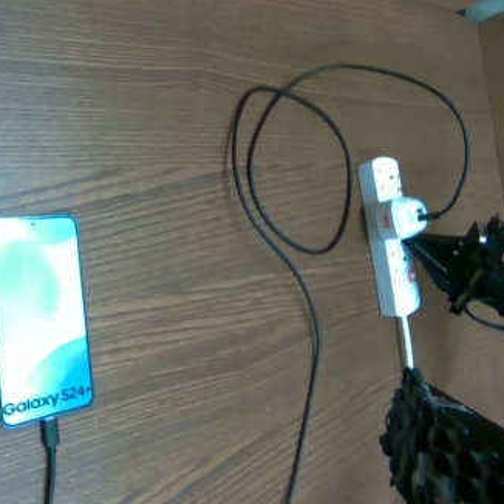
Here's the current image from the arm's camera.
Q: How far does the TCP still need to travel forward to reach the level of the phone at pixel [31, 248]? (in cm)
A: 27.9 cm.
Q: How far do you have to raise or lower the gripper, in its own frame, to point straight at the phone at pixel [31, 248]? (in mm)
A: Move the gripper 118 mm down.
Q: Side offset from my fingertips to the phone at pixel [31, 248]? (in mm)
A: 128 mm left, more or less.
